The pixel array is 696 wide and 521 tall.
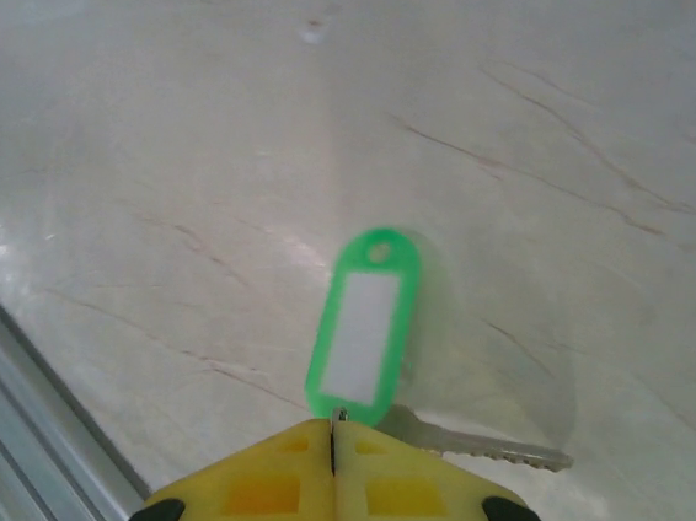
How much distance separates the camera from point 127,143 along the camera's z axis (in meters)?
0.155

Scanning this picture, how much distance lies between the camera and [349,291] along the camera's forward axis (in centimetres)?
11.7

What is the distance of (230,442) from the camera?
15.1cm

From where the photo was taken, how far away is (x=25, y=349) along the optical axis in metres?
0.198

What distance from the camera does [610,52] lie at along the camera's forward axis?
95 millimetres

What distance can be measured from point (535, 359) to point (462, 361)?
1.6 centimetres

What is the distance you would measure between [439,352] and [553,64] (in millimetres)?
67

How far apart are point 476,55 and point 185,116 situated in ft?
0.279

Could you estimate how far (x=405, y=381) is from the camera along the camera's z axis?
0.402 feet

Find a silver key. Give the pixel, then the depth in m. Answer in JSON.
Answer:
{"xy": [493, 446], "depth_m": 0.115}

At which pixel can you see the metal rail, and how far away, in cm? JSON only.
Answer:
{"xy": [11, 376], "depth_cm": 20.5}

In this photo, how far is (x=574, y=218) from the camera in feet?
0.333

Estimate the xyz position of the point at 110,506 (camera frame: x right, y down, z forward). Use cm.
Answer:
(-9.5, 9.8, 18.5)

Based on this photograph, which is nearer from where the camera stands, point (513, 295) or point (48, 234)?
point (513, 295)

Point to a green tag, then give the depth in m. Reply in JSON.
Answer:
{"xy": [364, 326], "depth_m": 0.113}

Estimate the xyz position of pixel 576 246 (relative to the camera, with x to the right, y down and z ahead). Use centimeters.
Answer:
(4.7, -0.3, 10.2)

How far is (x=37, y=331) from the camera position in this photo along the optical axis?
19.1cm

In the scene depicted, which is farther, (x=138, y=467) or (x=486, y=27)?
(x=138, y=467)

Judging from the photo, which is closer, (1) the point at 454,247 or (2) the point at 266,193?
(1) the point at 454,247
